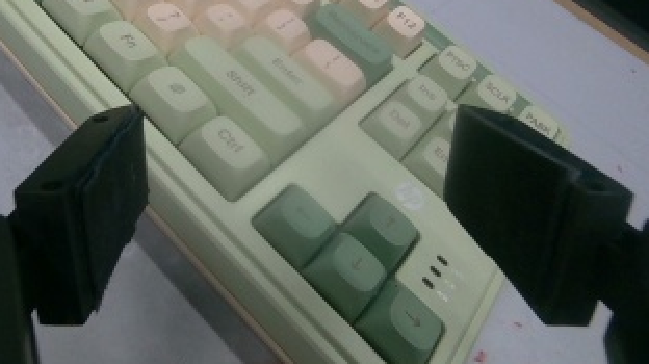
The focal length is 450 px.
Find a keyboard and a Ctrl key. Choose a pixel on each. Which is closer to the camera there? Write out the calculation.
Keyboard: pixel (169, 5), depth ≈ 15.9 cm
Ctrl key: pixel (221, 148), depth ≈ 13.0 cm
Comparison: 13.0 < 15.9
Closer: Ctrl key
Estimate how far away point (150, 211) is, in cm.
13.6
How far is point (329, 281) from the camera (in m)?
0.12
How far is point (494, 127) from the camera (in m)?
0.09
